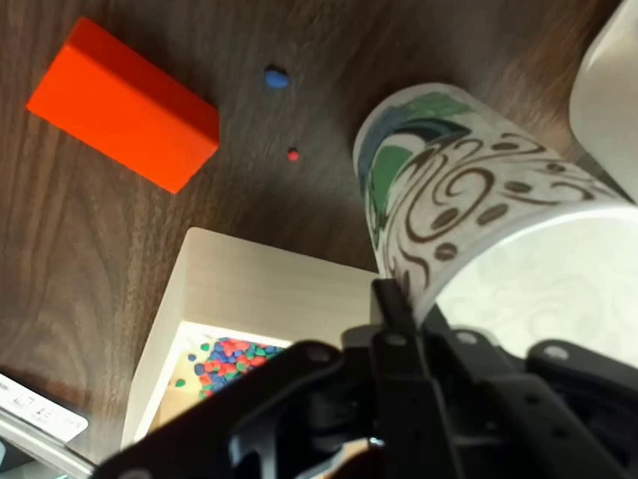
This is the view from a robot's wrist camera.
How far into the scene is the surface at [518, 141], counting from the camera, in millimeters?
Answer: 170 millimeters.
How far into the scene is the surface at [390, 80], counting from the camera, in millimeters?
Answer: 226 millimeters.
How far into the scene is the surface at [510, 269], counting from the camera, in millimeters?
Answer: 197 millimeters.
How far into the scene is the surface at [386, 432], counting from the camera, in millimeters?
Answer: 89 millimeters.
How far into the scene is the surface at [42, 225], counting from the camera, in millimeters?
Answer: 258 millimeters.
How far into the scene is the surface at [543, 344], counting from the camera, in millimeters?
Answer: 126 millimeters.
